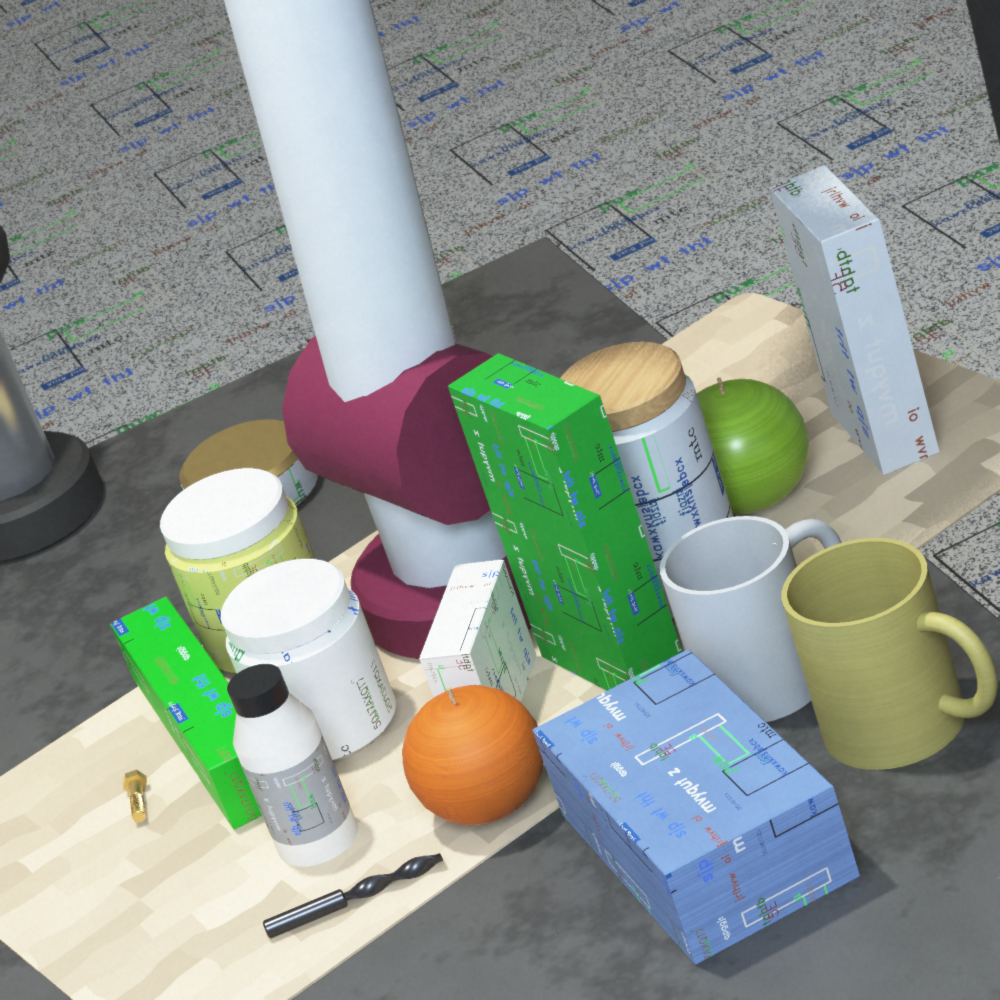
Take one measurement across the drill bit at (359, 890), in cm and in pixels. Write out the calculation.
Real size ≈ 9.9 cm
Opposite edges: (265, 930), (441, 856)
Size in the image = √((441 - 265)² + (930 - 856)²) = 191 px
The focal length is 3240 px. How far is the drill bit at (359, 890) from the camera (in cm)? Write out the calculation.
Distance from the camera = focal length × real size / size in the image = 3240 × 9.9 / 191 = 167.9 cm
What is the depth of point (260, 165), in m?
4.031
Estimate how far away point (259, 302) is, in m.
3.712
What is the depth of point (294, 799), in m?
1.715
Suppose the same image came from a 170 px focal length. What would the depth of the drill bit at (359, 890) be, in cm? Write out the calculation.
Distance from the camera = focal length × real size / size in the image = 170 × 9.9 / 191 = 8.8 cm
